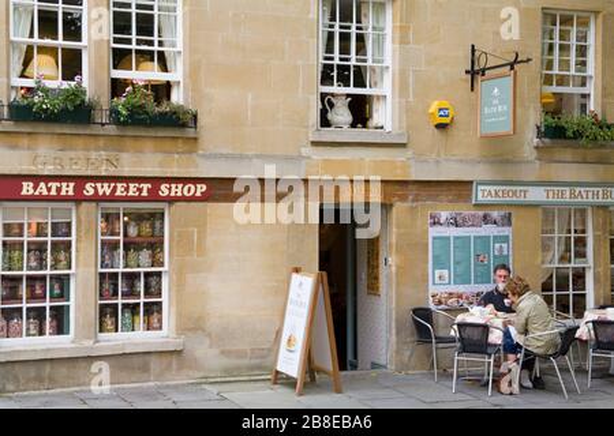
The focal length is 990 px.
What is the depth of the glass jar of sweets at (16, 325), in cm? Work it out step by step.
Opposite edges: (15, 312), (15, 338)
Real size ≈ 31.9 cm
Size in the image = 338 − 312 = 26 px
Distance from the camera = focal length × real size / size in the image = 990 × 31.9 / 26 = 1214.7 cm
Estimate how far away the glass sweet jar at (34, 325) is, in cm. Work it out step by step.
Opposite edges: (32, 310), (32, 336)
Real size ≈ 33.0 cm
Size in the image = 336 − 310 = 26 px
Distance from the camera = focal length × real size / size in the image = 990 × 33.0 / 26 = 1256.5 cm
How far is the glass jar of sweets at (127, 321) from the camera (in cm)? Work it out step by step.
Opposite edges: (126, 307), (127, 332)
Real size ≈ 32.5 cm
Size in the image = √((127 − 126)² + (332 − 307)²) = 25 px
Distance from the camera = focal length × real size / size in the image = 990 × 32.5 / 25 = 1287.0 cm
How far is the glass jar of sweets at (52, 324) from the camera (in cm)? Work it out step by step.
Opposite edges: (53, 312), (51, 335)
Real size ≈ 30.4 cm
Size in the image = √((53 − 51)² + (335 − 312)²) = 23 px
Distance from the camera = focal length × real size / size in the image = 990 × 30.4 / 23 = 1308.5 cm
